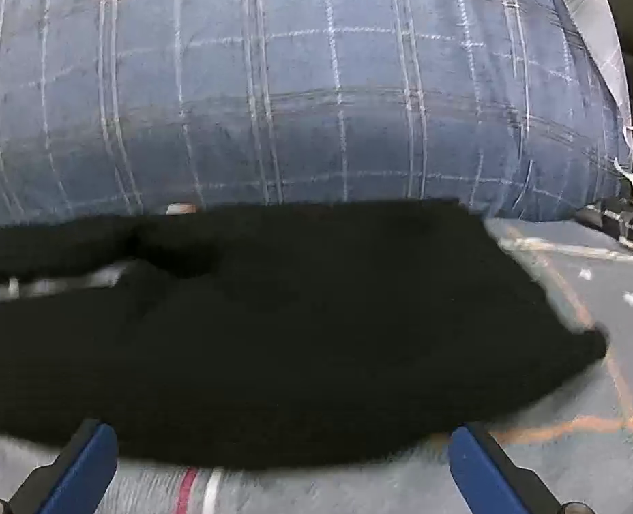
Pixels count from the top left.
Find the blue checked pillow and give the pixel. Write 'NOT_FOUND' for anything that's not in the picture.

(220, 51)

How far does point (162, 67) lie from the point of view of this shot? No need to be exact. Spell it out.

fifteen inches

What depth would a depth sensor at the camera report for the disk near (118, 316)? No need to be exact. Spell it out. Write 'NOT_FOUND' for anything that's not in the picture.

NOT_FOUND

